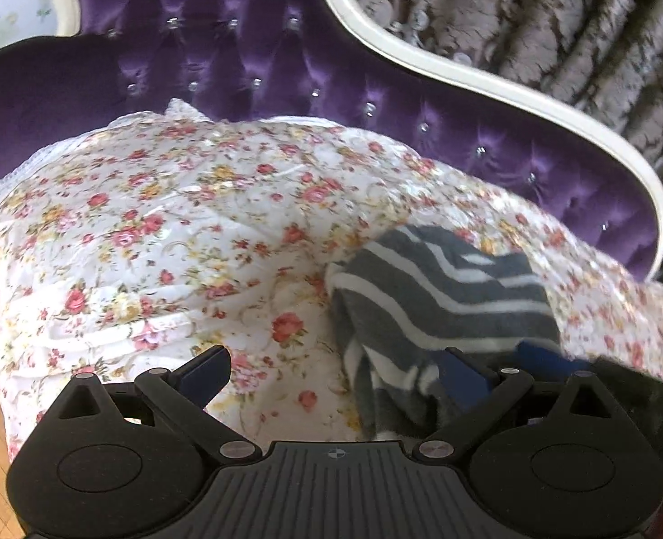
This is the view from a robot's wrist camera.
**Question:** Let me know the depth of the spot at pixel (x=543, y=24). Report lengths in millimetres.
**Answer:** around 326 millimetres

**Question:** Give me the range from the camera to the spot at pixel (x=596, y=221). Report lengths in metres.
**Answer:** around 0.445 metres

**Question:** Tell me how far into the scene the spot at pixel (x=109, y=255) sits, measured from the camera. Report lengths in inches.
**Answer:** around 9.5 inches

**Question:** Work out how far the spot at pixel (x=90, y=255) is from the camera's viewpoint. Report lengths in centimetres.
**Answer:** around 23.6 centimetres

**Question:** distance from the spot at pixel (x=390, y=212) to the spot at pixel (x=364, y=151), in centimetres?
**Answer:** around 15.1 centimetres

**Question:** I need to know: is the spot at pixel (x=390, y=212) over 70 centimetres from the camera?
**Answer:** nope

